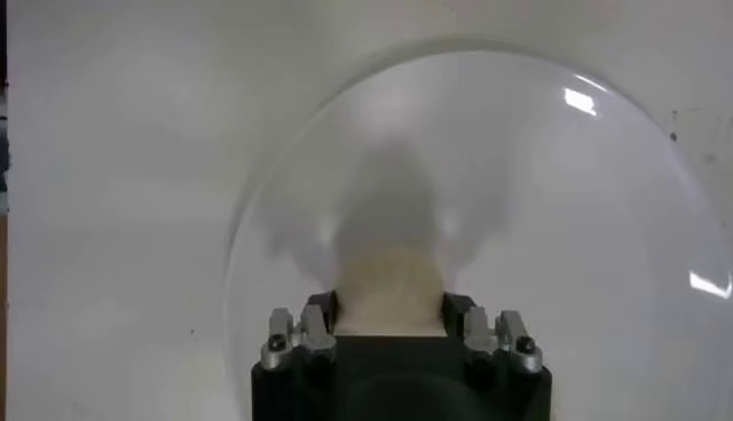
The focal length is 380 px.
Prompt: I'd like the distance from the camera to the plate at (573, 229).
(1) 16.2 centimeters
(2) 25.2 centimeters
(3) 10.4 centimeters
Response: (2) 25.2 centimeters

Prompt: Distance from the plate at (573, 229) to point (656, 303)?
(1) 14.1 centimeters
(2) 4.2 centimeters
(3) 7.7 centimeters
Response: (3) 7.7 centimeters

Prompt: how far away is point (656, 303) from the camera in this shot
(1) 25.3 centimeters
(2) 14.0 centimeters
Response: (1) 25.3 centimeters

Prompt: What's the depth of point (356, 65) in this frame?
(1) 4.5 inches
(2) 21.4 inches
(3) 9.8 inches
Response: (3) 9.8 inches

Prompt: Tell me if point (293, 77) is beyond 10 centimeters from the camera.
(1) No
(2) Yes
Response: (2) Yes

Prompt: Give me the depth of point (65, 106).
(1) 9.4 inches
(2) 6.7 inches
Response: (1) 9.4 inches

